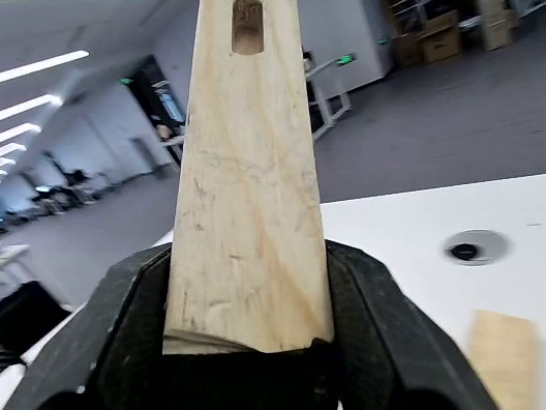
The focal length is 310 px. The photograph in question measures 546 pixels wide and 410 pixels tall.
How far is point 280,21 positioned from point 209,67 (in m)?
0.03

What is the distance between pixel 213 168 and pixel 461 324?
27.2 centimetres

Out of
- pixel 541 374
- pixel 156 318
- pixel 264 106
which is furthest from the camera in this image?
pixel 541 374

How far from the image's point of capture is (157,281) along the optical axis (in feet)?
0.21

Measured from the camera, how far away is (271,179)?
0.08 metres

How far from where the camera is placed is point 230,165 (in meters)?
0.08

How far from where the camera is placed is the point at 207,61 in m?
0.10

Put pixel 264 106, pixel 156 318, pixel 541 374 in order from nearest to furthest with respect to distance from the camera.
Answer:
pixel 156 318
pixel 264 106
pixel 541 374

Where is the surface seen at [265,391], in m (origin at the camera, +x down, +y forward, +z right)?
(0.038, 0.061, -0.002)

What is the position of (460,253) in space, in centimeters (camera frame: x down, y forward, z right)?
(5.0, 33.5, 19.2)

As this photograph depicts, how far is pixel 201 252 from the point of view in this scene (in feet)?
0.23

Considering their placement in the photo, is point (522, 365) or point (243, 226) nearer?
point (243, 226)

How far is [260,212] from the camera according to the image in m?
0.08

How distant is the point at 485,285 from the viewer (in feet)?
0.95

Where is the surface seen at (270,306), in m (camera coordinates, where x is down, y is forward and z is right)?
(0.022, 0.067, -0.001)

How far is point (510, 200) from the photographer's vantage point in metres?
0.37

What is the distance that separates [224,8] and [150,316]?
0.313 ft

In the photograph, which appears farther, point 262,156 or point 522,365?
point 522,365

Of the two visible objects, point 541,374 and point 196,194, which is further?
point 541,374

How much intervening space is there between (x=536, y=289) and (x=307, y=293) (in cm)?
28.8

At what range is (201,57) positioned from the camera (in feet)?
0.32
